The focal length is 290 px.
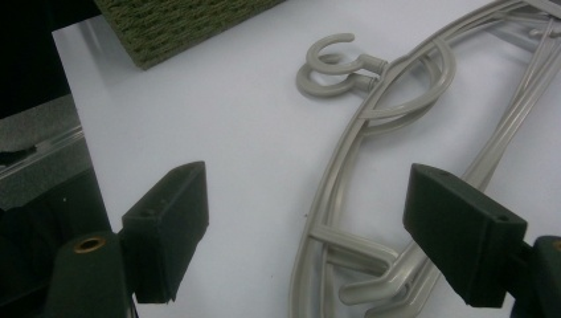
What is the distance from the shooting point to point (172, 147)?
0.875 ft

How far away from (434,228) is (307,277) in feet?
0.387

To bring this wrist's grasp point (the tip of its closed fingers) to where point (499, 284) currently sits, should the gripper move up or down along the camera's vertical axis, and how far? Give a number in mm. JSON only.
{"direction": "down", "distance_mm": 24}

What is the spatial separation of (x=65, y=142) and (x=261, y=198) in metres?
1.289

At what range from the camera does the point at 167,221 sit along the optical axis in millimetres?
69

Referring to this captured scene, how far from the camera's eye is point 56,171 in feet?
3.597

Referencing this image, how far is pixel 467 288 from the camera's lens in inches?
2.86

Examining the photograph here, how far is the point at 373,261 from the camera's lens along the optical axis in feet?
0.544

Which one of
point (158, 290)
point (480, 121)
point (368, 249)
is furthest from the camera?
point (480, 121)

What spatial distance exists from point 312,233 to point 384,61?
168mm

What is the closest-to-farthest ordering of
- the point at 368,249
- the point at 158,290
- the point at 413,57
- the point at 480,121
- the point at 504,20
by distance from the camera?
the point at 158,290, the point at 368,249, the point at 480,121, the point at 413,57, the point at 504,20

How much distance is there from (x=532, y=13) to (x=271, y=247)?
0.335m

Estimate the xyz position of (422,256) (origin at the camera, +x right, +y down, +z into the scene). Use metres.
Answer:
(0.076, 0.052, 0.152)

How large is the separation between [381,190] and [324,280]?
0.259ft

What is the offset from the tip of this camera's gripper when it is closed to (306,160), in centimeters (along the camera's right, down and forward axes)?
(1.3, -0.5, 12.7)

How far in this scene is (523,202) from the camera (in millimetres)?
196

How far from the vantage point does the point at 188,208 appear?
0.083m

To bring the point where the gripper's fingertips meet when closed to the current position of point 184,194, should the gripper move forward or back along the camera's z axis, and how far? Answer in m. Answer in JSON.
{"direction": "back", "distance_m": 0.032}

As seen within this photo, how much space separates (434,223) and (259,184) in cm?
15.9

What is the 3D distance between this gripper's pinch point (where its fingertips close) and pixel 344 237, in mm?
81

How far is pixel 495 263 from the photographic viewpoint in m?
0.068

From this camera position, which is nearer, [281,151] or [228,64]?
[281,151]

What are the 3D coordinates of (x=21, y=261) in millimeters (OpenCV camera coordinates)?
(-243, 97, 270)

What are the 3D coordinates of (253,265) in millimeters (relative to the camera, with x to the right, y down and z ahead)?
(-18, 73, 196)

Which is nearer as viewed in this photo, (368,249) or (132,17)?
(368,249)

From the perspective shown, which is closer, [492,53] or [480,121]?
[480,121]

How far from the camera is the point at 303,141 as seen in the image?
0.825 ft
